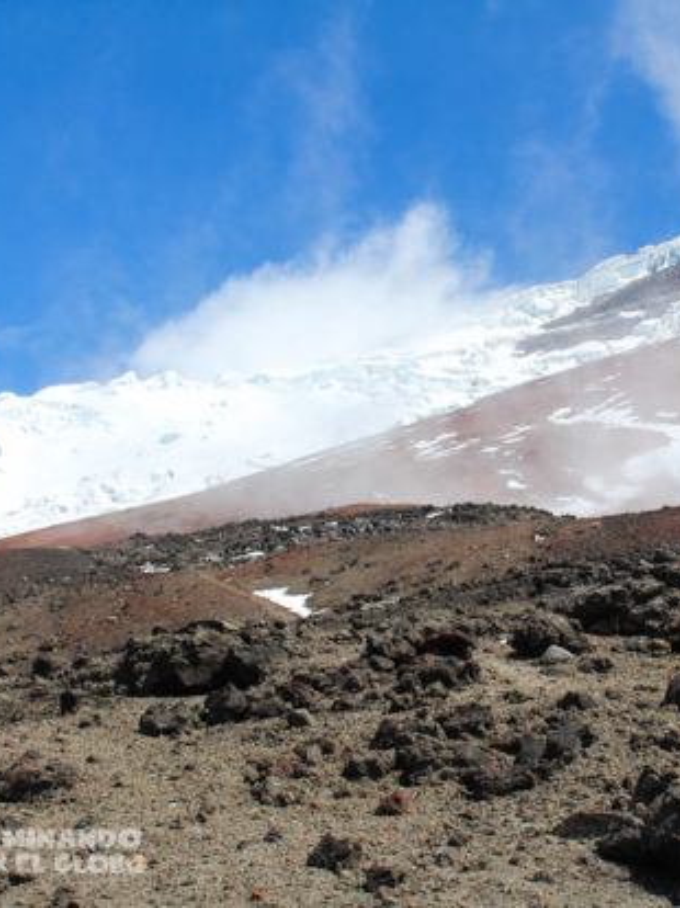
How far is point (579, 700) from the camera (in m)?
6.793
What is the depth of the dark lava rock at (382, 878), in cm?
423.0
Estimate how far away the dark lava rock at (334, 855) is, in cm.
452.0
